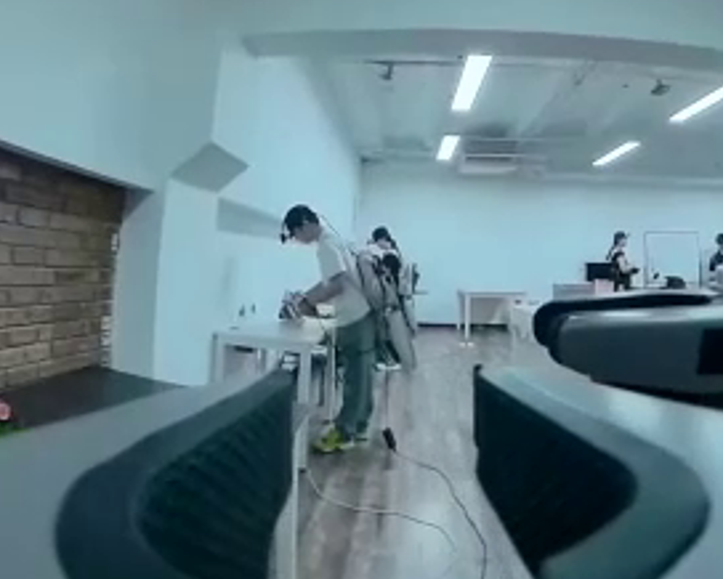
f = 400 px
Would you say the spot at <136, 195> is behind the spot at <676, 362>, depth-wise, from the camera's view?
=> Yes.
Which one is closer to the lens, the spot at <198, 320> or the spot at <317, 59>, in this image?
=> spot at <198, 320>
whats closer to the camera the spot at <439, 110> or the spot at <27, 197>
=> spot at <27, 197>
How much distance separates the camera from the spot at <527, 94>? Give it in centimetres. Number only.
=> 356
Report the point-to-point distance between the spot at <439, 110> and the spot at <527, 94>. Give it in centimetres. Number only.
=> 100
